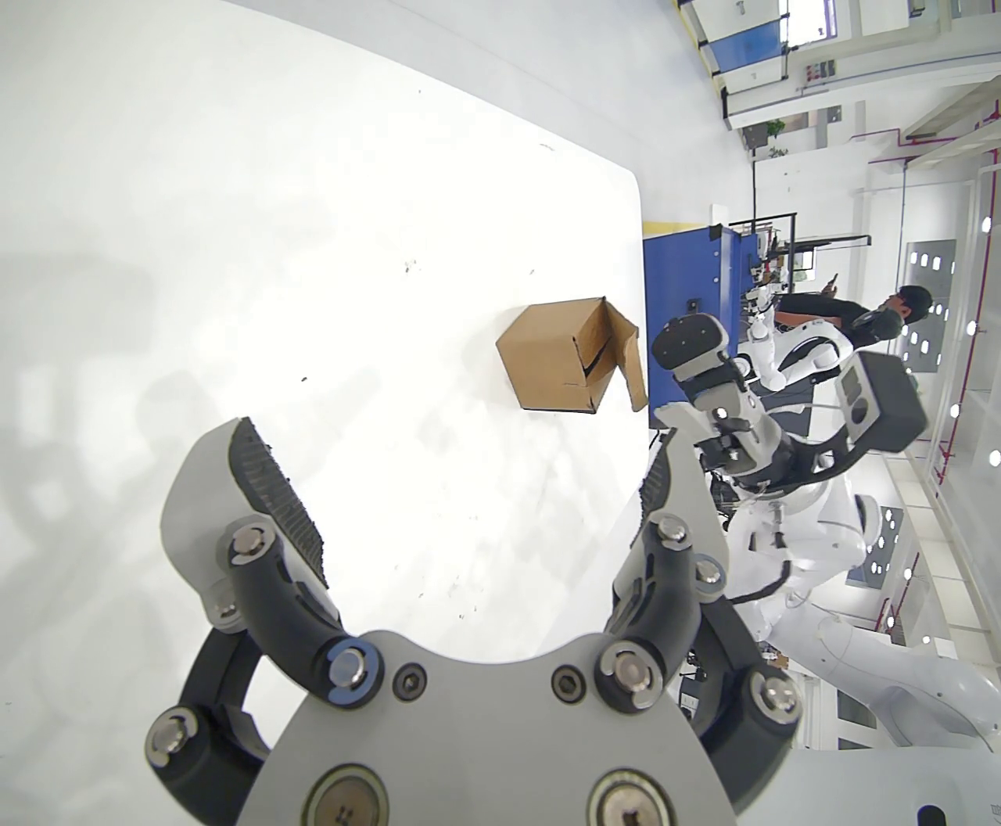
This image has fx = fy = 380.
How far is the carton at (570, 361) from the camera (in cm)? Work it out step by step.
Physical size ≈ 10.6 cm
Endpoints: (563, 301), (576, 412)
Size in the image = √((576 - 563)² + (412 - 301)²) = 112 px
Depth = focal length × physical size / size in the image = 380 × 10.6 / 112 = 36.0 cm
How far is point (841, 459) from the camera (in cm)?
27.1
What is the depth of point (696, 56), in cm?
426.2
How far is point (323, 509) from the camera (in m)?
0.226
